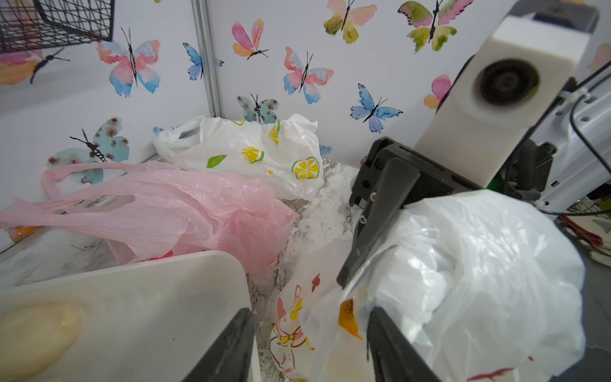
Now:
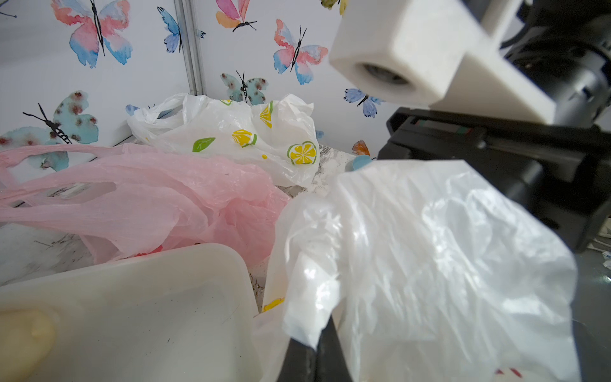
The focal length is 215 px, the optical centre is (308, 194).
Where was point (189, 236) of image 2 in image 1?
[195, 243]
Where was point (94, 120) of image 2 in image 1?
[125, 141]
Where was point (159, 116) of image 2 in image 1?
[181, 137]
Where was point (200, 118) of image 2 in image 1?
[214, 138]
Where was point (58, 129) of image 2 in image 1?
[96, 149]
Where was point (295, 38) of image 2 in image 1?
[303, 63]
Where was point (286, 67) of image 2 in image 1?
[295, 89]
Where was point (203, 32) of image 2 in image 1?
[222, 61]
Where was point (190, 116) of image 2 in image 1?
[206, 136]
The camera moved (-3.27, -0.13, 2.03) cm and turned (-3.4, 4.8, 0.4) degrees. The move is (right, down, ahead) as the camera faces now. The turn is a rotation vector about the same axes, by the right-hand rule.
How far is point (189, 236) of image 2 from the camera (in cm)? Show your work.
Same point in image 1: (195, 243)
Lens distortion: small
Corrected for the turn = (195, 243) rotated by (3.4, -4.8, -0.4) degrees = (173, 233)
Shift in x = 173 - 189 = -16 px
Pixels from centre = 173 - 308 = -135 px
Depth = (focal length * move right - pixels from centre * move ahead) / shift = (215 * (-3.27) - (-135) * 2.03) / (-16) = (-703.05 - (-274.05)) / (-16) = -429 / (-16) = 26.8 cm
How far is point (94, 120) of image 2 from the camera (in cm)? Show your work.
Same point in image 1: (125, 141)
Lens distortion: small
Corrected for the turn = (125, 141) rotated by (3.4, -4.8, -0.4) degrees = (87, 124)
Shift in x = 87 - 94 = -7 px, too small to triangulate
Estimated depth ~ 42.9 cm
